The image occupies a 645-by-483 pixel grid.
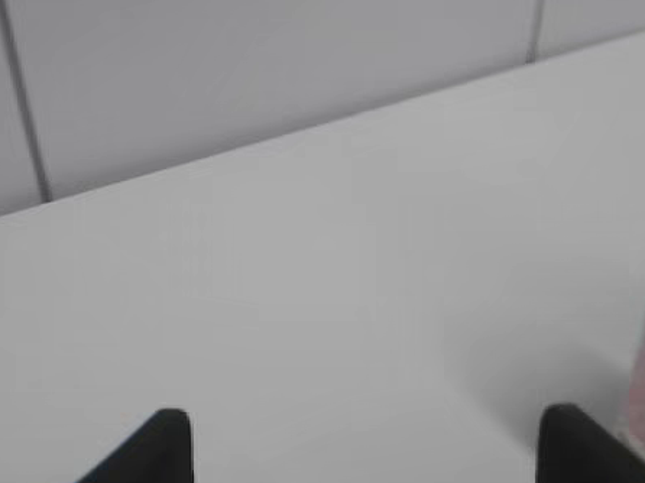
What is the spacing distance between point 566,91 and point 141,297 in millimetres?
361

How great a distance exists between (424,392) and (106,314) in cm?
15.4

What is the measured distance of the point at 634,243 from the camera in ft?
1.202

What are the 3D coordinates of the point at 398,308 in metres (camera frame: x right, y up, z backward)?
(0.035, -0.031, -0.328)

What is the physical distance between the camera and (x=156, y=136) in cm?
46.6

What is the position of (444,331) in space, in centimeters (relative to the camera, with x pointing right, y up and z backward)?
(5.4, -4.0, -31.4)

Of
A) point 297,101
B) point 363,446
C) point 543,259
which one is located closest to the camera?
point 363,446

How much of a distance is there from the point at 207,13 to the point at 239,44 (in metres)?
0.030

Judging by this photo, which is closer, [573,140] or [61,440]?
[61,440]

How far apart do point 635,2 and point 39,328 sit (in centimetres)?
60.1

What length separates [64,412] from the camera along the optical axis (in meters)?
0.286

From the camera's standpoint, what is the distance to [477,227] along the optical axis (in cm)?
38.5

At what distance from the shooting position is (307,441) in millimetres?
267

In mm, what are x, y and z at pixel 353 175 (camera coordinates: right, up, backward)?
(19, 41, -441)

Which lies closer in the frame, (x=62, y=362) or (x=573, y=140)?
(x=62, y=362)

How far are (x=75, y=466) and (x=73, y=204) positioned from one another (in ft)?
0.656

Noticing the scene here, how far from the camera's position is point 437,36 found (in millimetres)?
560

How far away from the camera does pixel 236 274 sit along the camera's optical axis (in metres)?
0.360

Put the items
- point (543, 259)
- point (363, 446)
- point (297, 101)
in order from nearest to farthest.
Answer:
point (363, 446), point (543, 259), point (297, 101)

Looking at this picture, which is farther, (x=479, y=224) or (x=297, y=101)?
(x=297, y=101)

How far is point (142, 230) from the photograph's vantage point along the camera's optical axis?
15.66 inches

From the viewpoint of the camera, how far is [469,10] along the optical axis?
568 mm

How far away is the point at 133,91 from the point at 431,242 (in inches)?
8.18
